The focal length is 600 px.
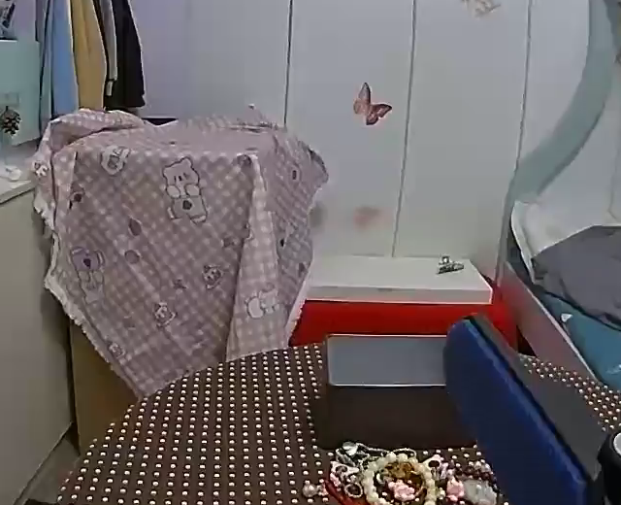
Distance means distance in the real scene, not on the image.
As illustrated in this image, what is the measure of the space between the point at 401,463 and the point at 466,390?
0.386 meters

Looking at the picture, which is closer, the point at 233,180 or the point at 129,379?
the point at 233,180

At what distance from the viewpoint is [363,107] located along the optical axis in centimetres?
185.4

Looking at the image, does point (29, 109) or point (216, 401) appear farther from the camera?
point (29, 109)

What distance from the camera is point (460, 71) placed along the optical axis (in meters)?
1.817

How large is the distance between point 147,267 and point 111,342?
0.202m

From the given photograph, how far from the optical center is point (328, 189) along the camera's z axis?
193.0 cm

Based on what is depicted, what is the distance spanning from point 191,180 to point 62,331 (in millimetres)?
502

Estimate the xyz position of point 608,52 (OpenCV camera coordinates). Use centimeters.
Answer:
(103.3, -61.2, 176.6)

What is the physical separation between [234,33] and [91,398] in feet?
3.814

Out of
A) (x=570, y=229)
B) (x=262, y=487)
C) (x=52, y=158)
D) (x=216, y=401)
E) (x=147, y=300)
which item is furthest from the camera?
(x=570, y=229)

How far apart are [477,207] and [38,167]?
1.387 metres

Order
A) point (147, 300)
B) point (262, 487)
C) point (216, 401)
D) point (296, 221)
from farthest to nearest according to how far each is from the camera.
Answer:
point (296, 221), point (147, 300), point (216, 401), point (262, 487)

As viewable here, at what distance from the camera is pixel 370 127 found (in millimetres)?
1875

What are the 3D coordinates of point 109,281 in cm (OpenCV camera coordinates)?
(-43.2, 6.9, 125.2)

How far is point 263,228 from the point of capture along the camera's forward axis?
1190mm

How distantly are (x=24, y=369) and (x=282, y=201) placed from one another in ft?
2.537

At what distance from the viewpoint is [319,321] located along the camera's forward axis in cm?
169.0

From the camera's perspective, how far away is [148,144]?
1258 millimetres

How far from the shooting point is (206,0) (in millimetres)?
1737

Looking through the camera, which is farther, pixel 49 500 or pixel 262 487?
pixel 49 500

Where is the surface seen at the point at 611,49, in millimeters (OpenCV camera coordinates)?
(1046, -625, 1762)

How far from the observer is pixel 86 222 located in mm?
1220
